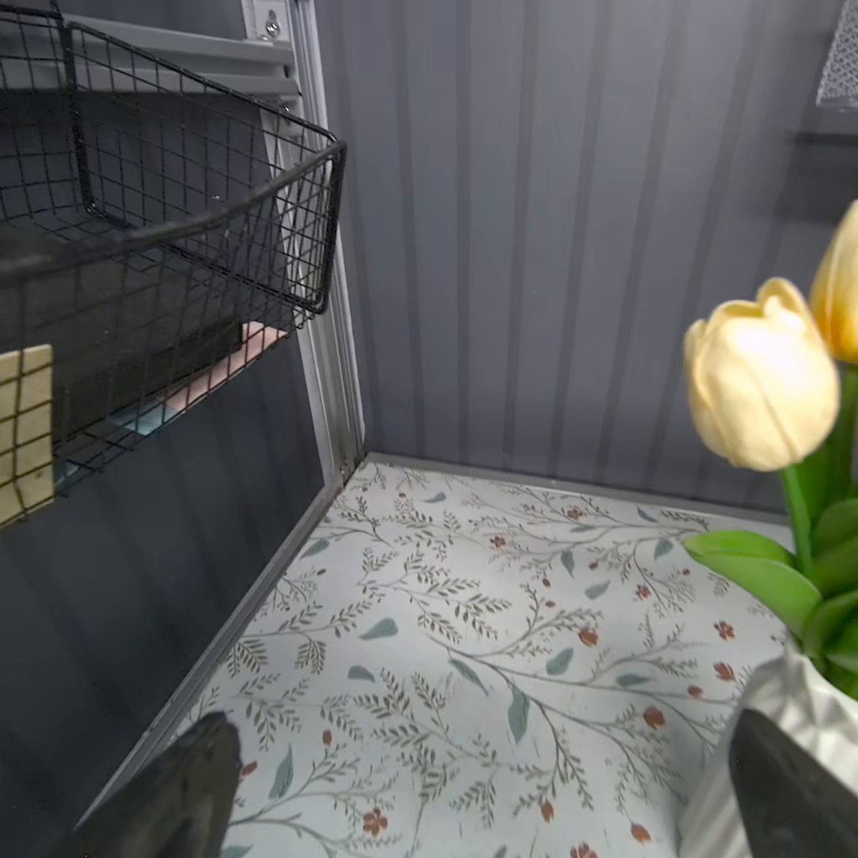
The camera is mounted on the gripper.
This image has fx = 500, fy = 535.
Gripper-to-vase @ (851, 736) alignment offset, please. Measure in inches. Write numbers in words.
Right by six inches, then down by three inches
